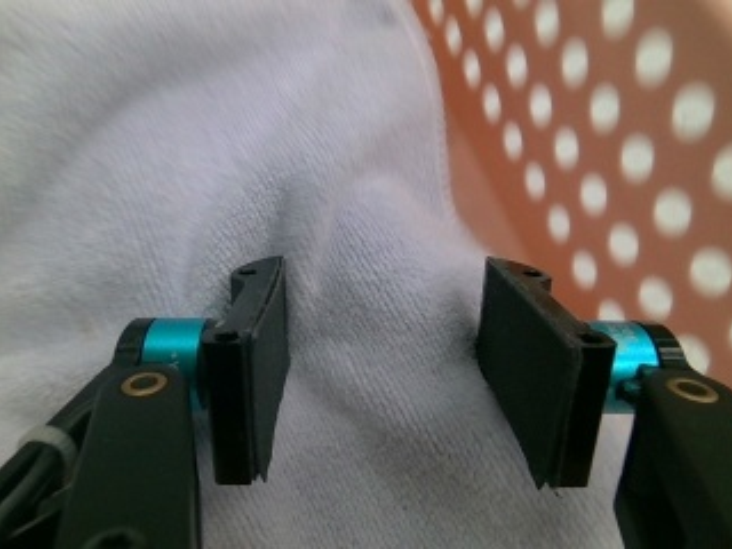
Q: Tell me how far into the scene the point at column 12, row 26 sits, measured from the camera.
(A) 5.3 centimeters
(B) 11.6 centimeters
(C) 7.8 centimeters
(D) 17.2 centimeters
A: (B)
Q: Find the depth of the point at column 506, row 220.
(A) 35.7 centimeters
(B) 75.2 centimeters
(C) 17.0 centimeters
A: (C)
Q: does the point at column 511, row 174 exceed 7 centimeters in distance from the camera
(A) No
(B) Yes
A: (B)
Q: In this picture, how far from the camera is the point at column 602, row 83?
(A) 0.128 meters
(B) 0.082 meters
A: (A)
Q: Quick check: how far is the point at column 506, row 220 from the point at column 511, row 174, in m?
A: 0.015 meters
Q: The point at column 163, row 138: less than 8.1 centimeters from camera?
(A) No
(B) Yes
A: (A)
